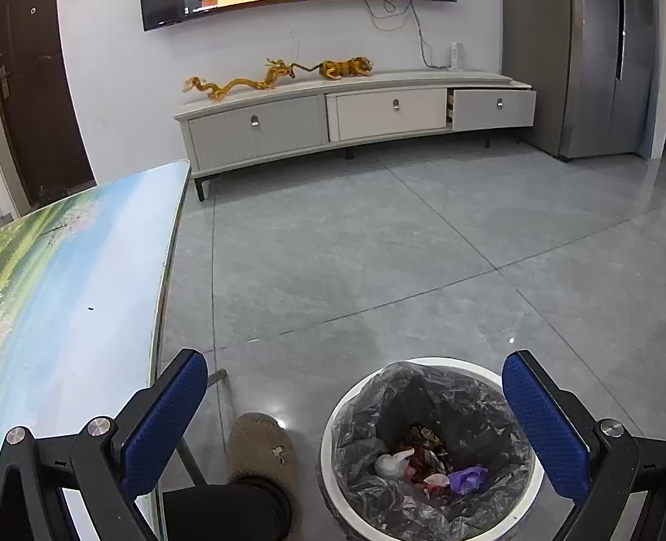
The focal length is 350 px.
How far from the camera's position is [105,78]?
120.4 cm

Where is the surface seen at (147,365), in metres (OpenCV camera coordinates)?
(-0.124, 0.064, 0.201)

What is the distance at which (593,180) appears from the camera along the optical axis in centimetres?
134.0

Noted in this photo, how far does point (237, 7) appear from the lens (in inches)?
45.40

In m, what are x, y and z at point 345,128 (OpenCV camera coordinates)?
(0.051, -0.621, 1.434)

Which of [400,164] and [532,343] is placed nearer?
[532,343]

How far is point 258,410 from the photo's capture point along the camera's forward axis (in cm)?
65.6

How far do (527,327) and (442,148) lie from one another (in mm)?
1229

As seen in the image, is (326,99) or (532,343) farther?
(326,99)

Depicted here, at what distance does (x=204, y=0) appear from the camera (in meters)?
1.083

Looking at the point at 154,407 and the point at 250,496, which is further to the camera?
the point at 250,496

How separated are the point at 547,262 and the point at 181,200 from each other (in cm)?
98.7

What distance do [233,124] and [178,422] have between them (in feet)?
4.600

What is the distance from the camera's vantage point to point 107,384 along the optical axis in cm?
18.8

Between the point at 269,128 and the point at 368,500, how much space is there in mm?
1367

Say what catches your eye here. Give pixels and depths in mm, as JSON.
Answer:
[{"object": "TV cabinet", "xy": [358, 112], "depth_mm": 1400}, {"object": "white round trash bin", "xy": [347, 409], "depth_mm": 363}, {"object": "grey fridge", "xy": [583, 22], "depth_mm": 1006}]

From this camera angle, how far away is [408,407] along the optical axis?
413mm

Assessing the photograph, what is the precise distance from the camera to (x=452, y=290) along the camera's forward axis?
874mm
